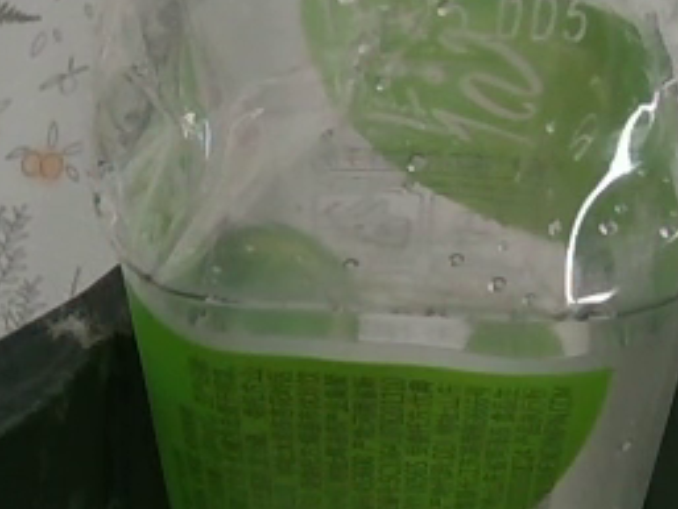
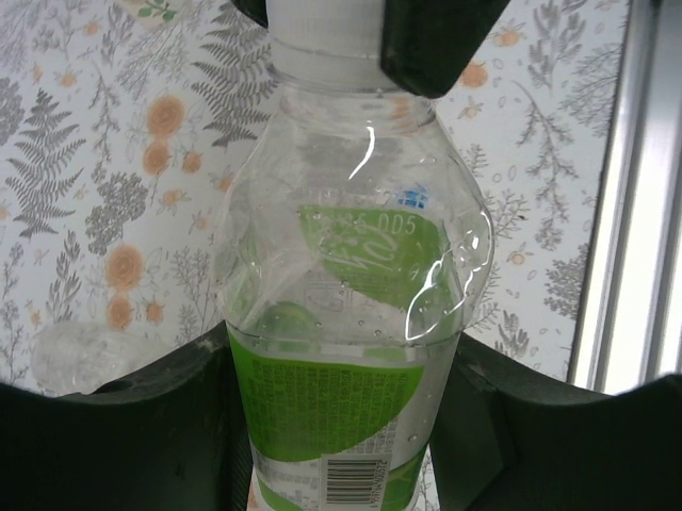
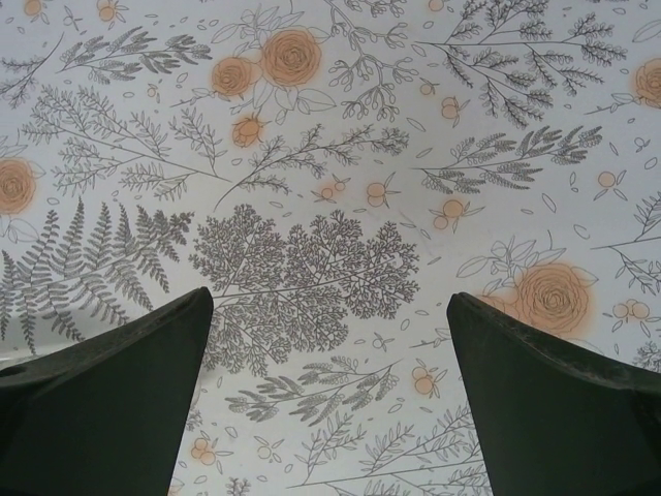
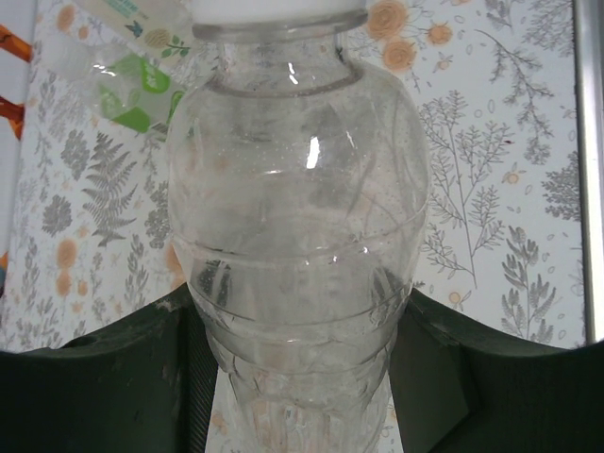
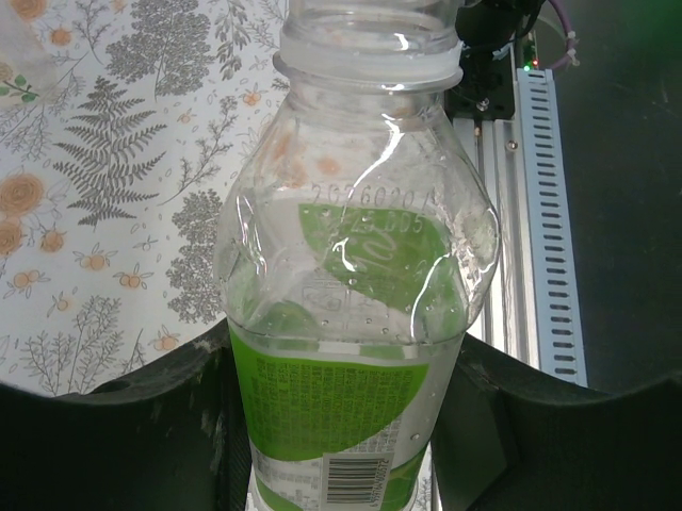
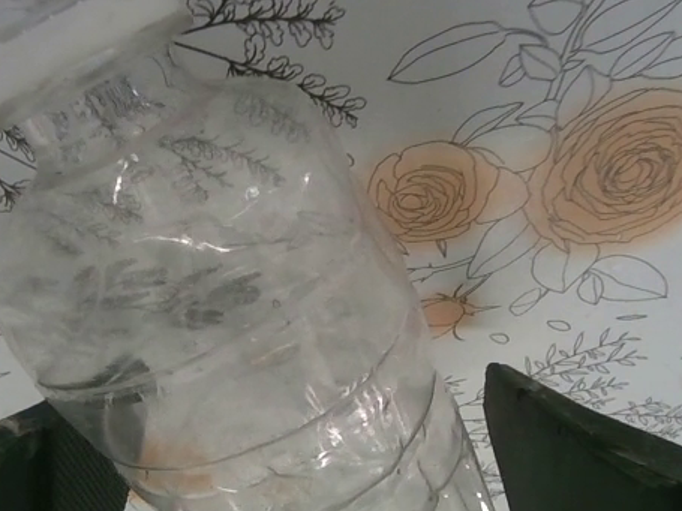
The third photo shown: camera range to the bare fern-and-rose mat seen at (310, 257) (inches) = 10.0
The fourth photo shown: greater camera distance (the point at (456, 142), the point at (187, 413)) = point at (456, 142)
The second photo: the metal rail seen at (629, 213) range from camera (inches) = 11.3
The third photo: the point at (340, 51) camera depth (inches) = 10.2
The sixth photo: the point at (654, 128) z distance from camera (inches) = 4.7
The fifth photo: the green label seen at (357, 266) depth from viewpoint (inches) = 3.0
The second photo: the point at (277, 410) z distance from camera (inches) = 3.5
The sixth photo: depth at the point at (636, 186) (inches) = 5.1
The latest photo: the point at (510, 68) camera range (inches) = 4.3
